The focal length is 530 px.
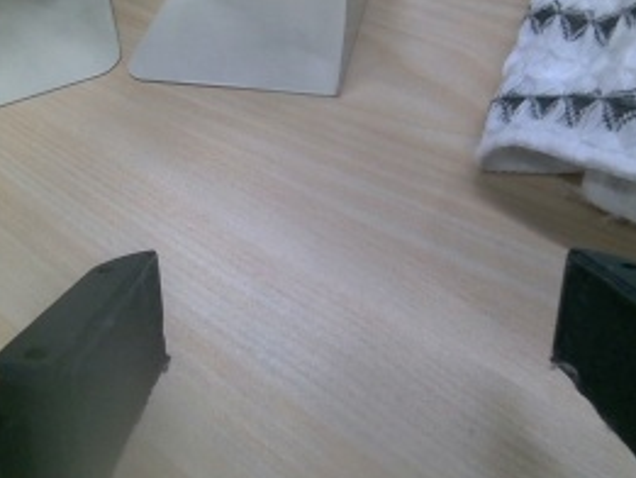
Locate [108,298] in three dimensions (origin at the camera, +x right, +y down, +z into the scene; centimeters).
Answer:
(-3.1, 0.9, 7.9)

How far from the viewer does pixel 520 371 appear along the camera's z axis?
13.0 centimetres

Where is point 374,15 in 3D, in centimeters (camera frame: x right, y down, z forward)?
(2.2, -8.6, 20.6)

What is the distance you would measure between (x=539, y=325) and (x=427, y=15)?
0.418 feet

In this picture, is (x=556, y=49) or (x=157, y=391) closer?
(x=157, y=391)

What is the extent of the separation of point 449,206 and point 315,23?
9.8cm

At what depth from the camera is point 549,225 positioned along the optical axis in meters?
0.151

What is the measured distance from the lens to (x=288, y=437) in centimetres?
12.6

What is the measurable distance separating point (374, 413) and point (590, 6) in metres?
0.137

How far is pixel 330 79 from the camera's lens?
0.622 ft

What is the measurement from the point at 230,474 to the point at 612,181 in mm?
120

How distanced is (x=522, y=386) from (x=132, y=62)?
177 mm

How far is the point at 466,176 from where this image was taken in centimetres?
16.2

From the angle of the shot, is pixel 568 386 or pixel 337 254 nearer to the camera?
pixel 568 386

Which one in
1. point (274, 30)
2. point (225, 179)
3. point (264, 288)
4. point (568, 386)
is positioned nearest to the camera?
point (568, 386)

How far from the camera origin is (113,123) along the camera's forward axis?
189 millimetres

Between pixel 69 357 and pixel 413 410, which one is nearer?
pixel 69 357

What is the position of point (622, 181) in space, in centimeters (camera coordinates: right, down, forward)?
(7.8, -1.5, 13.6)

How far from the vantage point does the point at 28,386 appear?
6.2 centimetres

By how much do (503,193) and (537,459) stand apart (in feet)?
0.244

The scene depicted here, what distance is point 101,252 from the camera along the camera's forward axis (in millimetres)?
160

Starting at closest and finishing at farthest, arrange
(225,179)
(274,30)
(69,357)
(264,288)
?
1. (69,357)
2. (264,288)
3. (225,179)
4. (274,30)

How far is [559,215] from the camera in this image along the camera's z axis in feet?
0.498
